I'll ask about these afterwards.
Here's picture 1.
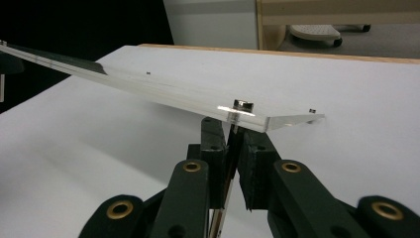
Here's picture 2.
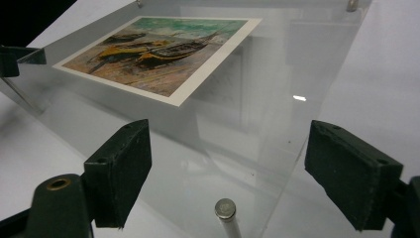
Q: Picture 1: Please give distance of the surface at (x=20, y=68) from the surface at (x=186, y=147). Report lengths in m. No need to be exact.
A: 0.22 metres
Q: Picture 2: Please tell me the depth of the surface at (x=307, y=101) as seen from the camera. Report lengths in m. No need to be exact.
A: 0.16 metres
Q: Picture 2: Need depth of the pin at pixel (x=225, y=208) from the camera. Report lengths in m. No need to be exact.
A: 0.07 metres
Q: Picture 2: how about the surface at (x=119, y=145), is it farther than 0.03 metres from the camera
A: Yes
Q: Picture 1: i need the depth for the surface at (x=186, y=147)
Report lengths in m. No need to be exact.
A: 0.27 metres
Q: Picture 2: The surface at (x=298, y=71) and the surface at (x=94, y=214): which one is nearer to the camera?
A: The surface at (x=94, y=214)
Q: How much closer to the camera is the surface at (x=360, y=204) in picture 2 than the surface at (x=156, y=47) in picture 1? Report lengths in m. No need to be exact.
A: 0.53 metres
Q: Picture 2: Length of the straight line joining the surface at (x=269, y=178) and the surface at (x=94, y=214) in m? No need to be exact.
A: 0.11 metres
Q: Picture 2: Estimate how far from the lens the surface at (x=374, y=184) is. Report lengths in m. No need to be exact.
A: 0.06 metres
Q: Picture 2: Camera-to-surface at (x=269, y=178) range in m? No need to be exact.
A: 0.14 metres
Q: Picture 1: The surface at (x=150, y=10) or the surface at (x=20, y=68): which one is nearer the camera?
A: The surface at (x=20, y=68)
